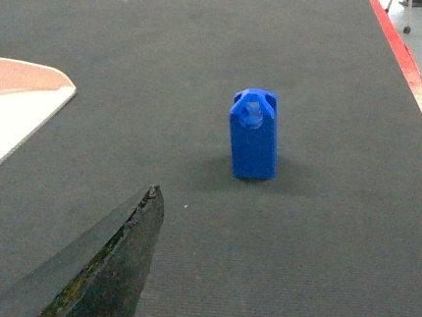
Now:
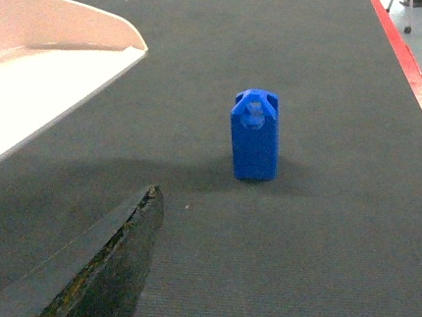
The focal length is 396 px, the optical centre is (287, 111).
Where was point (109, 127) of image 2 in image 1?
[108, 126]
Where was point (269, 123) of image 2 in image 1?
[267, 122]
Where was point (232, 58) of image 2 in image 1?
[230, 58]
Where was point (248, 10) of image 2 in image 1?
[247, 10]
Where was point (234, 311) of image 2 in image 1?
[232, 310]
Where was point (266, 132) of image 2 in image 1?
[264, 132]
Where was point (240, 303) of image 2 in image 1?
[239, 302]
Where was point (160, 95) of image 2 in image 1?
[159, 95]
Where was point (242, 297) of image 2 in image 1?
[241, 296]
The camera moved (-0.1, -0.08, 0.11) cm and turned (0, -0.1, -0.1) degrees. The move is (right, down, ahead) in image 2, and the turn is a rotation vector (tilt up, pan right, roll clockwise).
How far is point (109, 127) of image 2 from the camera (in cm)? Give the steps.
Same point in image 1: (108, 126)
Lens distortion: small
Without the rotation = (108, 126) rotated by (0, 0.1, 0.1) degrees = (109, 126)
Parallax in y = 126 - 127 = -1 px, too small to triangulate
Depth by eye ~ 51.1 cm
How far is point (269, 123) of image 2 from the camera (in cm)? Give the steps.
Same point in image 1: (267, 122)
Lens distortion: small
Without the rotation = (267, 122) rotated by (0, 0.1, 0.1) degrees = (268, 122)
Parallax in x = 268 - 269 = -1 px, too small to triangulate
Depth by eye ~ 38.9 cm
